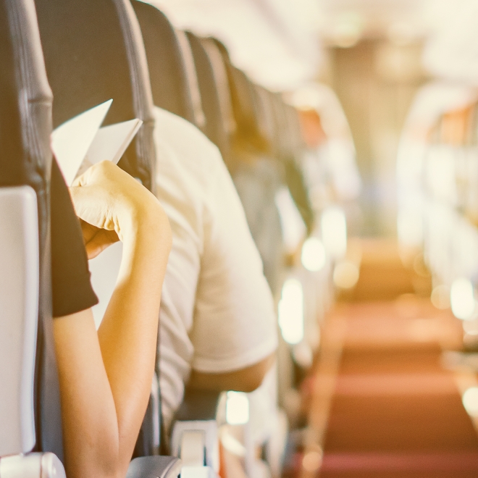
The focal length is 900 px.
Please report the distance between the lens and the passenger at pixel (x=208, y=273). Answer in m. 1.49 meters
